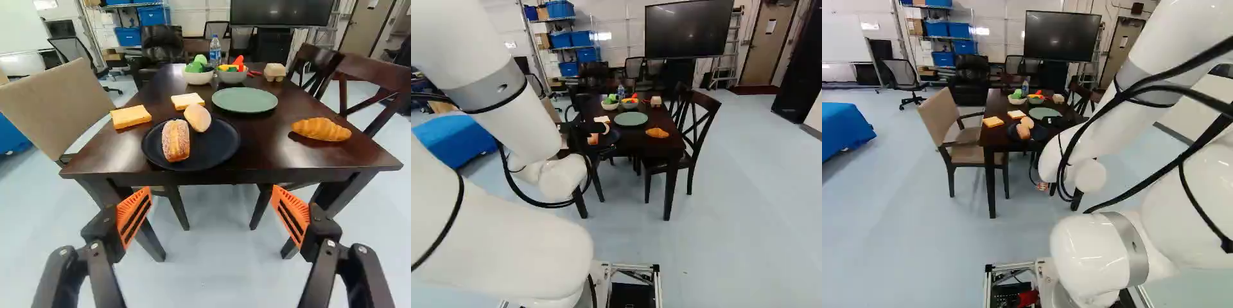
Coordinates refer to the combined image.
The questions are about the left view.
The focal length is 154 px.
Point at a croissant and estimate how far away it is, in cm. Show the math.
Pixel: (321, 130)
Edges: (321, 117), (321, 140)
Size in the image = 140 - 117 = 23 px
Physical size ≈ 5.7 cm
Depth = focal length × physical size / size in the image = 154 × 5.7 / 23 = 38.2 cm
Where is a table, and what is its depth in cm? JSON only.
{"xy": [276, 153], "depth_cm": 34.9}
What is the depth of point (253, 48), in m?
3.176
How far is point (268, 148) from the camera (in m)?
0.363
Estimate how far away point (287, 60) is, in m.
3.192
